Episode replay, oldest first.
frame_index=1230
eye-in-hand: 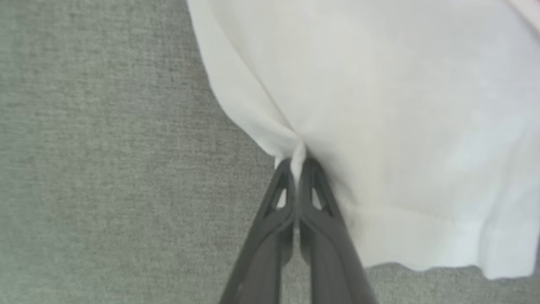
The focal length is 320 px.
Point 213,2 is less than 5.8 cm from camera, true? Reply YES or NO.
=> NO
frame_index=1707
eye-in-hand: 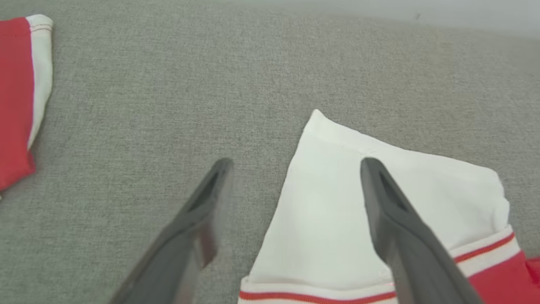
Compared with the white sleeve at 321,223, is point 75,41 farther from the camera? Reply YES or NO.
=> YES
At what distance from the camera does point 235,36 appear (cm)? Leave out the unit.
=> 25.4
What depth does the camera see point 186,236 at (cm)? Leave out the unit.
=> 7.7
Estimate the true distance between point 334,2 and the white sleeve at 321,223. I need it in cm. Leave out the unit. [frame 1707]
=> 36.6
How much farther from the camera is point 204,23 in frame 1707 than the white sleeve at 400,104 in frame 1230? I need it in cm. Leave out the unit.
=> 17.8
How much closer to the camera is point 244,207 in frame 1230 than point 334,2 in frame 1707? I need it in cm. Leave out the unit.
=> 34.1
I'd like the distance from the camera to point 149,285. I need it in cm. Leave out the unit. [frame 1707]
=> 6.8
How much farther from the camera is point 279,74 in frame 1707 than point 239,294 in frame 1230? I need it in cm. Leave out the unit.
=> 17.3
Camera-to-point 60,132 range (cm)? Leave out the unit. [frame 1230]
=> 9.7
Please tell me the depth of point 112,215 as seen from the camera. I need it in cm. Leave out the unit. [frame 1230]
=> 10.4
